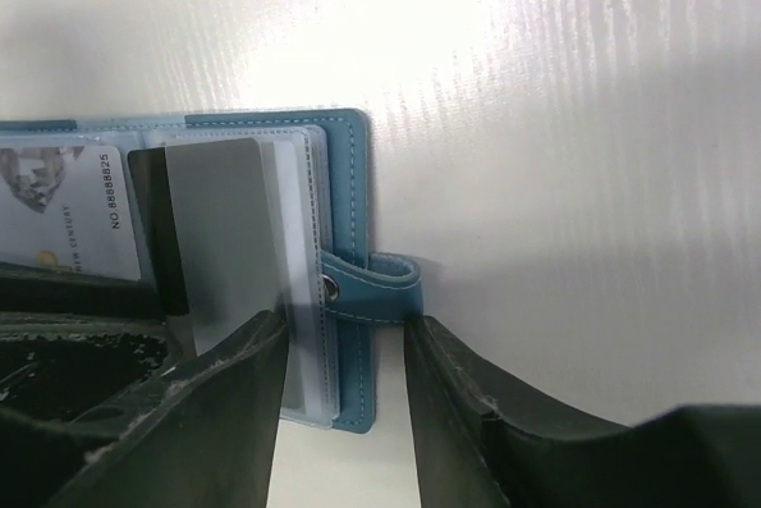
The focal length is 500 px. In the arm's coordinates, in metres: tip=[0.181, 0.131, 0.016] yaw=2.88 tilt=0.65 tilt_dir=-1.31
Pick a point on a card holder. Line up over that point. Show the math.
Card holder: at (368, 292)
Spot straight below the gripper: (344, 325)
Gap right in the image ≈ 0.009 m
Gap up in the image ≈ 0.013 m
Image right, in the arm's axes = (cos(yaw), sin(yaw)) = (cos(2.88), sin(2.88)) = (-0.966, 0.259)
Image up, in the arm's axes = (-sin(yaw), cos(yaw)) = (-0.259, -0.966)
Move = gap right · image right + gap up · image up = 0.009 · (-0.966, 0.259) + 0.013 · (-0.259, -0.966) = (-0.012, -0.010) m
Target = tip + move = (0.181, 0.131) + (-0.012, -0.010) = (0.169, 0.121) m
Distance to move = √((-0.012)² + (-0.010)²) = 0.016 m
Already lined up (within 0.02 m)? 0.016 < 0.02, so yes
